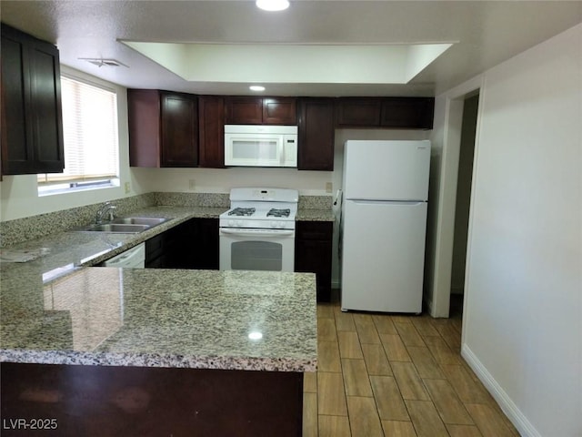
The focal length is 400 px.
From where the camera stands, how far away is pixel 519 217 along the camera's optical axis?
224 centimetres

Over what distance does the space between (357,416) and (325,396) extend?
0.25 m

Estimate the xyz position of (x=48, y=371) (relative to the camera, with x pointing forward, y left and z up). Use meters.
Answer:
(1.23, 0.74, -0.47)

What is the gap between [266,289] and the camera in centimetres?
165

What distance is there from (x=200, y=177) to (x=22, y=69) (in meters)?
2.44

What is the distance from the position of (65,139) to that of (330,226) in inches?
91.0

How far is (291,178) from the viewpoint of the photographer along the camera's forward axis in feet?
14.3

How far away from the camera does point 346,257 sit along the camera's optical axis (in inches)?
147

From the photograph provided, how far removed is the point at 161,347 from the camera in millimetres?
1131

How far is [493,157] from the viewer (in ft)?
8.46

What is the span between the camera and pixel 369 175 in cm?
360

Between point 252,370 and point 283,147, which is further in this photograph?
point 283,147

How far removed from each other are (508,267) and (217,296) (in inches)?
68.6

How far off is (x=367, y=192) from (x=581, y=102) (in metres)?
1.98

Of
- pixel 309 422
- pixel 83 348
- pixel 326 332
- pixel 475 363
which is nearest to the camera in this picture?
pixel 83 348

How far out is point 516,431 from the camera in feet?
7.09

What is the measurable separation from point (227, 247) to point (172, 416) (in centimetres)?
267

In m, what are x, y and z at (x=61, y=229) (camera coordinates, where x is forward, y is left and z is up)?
(2.85, 1.62, -0.08)

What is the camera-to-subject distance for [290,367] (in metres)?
1.08

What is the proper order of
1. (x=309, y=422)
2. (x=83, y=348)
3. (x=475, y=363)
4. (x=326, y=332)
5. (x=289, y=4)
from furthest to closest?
(x=326, y=332) → (x=475, y=363) → (x=309, y=422) → (x=289, y=4) → (x=83, y=348)

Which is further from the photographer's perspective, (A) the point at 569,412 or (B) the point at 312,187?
(B) the point at 312,187

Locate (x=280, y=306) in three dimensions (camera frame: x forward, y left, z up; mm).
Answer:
(1465, 38, -319)

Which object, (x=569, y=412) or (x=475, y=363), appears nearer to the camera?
(x=569, y=412)
